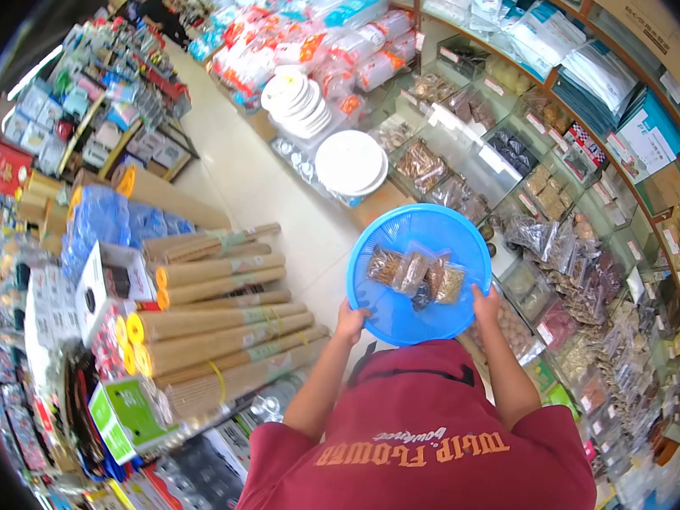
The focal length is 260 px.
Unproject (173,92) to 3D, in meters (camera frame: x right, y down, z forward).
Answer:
(-2.130, -2.047, 2.315)

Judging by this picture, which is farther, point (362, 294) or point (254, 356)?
point (254, 356)

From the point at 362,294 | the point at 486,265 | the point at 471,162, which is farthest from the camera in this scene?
the point at 471,162

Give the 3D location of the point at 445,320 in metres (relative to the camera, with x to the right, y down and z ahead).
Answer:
(0.278, 0.173, 0.638)

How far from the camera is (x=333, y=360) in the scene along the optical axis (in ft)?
1.706

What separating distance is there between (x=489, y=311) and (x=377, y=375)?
0.309m

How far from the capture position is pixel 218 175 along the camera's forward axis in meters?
2.178

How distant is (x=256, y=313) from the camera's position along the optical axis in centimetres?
106.3

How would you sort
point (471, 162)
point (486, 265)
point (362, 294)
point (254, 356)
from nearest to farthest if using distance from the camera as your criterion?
point (486, 265) → point (362, 294) → point (471, 162) → point (254, 356)

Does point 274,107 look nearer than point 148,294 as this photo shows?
Yes

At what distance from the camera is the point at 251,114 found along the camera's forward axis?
3.013ft

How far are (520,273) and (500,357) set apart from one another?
449 millimetres

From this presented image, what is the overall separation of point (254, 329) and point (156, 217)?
78.0 cm

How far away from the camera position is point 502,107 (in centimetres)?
73.4

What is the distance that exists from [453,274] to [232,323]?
2.440ft

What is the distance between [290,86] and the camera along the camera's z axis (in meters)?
0.692

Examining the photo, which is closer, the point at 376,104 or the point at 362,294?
the point at 362,294

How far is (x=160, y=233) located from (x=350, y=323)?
40.69 inches

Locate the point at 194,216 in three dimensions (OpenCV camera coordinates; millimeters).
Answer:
(-1008, -271, 1590)

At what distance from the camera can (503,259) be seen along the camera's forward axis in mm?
837

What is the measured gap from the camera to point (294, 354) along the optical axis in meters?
1.117

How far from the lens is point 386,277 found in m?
0.674

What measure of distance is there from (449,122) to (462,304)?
61.5 centimetres
